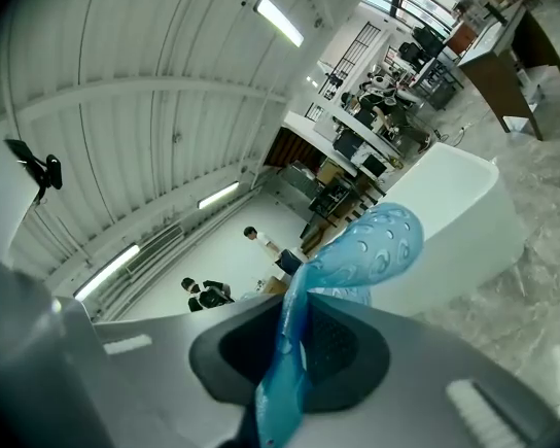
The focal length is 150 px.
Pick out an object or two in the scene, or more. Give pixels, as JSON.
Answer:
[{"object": "mat", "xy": [365, 251]}]

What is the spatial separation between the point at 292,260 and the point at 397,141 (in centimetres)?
373.0

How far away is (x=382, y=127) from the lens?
273.3cm

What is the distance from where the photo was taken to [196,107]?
1.904m

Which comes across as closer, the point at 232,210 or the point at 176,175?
the point at 176,175

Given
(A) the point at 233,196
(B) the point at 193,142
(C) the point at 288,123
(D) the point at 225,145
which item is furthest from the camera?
(A) the point at 233,196

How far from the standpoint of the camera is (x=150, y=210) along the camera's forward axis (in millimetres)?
2346

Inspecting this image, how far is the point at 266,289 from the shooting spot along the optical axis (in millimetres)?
3543

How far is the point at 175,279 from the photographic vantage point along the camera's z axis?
3.687 metres

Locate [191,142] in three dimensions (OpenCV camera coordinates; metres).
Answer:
(-1.565, -1.399, 2.369)

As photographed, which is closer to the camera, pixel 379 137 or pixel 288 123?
pixel 379 137

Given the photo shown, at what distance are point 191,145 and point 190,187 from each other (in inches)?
36.11

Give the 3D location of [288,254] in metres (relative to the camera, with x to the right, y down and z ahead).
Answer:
(0.174, 0.637, 3.163)

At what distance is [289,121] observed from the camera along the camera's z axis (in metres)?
4.366

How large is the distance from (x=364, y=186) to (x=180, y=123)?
4.393 metres

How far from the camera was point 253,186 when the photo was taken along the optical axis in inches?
230.97

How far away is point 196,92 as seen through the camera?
1687 mm

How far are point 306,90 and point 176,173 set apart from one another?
361.9cm
